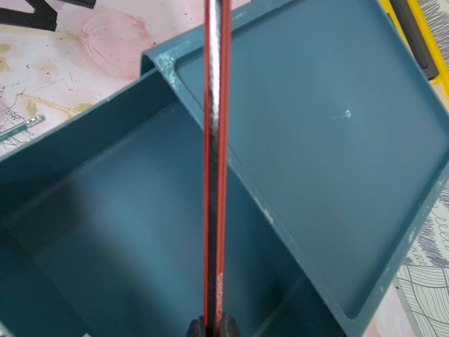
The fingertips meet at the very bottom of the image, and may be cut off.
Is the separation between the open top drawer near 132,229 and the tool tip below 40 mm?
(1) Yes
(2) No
2

